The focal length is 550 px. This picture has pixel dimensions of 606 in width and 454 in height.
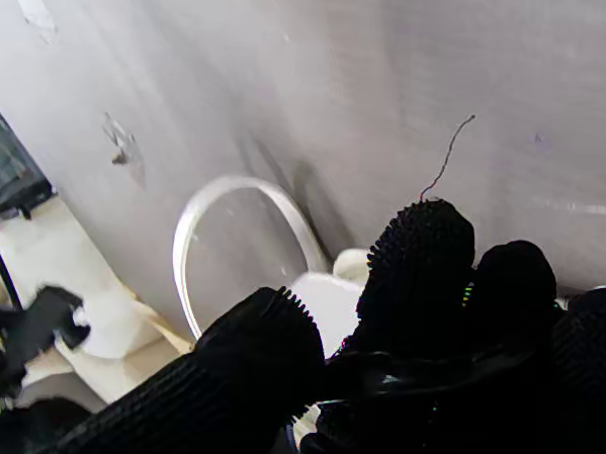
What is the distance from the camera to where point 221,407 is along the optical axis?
3.42 inches

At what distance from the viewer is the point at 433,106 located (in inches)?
7.33

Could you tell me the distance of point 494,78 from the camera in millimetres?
158

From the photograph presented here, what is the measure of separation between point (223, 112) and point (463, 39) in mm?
186

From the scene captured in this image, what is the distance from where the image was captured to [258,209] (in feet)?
1.173

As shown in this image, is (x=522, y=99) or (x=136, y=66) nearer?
(x=522, y=99)

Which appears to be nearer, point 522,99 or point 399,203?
point 522,99

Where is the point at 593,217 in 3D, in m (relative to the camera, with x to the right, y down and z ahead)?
(0.088, -0.003, 0.155)

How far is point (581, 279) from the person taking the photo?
172mm

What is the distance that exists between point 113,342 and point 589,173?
0.866 m

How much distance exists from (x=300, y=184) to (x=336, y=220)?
0.028 m

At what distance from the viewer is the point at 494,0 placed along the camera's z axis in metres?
0.144

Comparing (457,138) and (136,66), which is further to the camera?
(136,66)

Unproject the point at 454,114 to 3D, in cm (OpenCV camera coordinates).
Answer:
(5.0, -3.7, 18.0)

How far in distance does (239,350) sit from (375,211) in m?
0.168

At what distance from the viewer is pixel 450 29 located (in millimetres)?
162

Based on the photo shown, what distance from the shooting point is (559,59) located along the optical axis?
0.137 m

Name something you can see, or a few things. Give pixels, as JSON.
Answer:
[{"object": "thin dark cord", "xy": [424, 374]}]
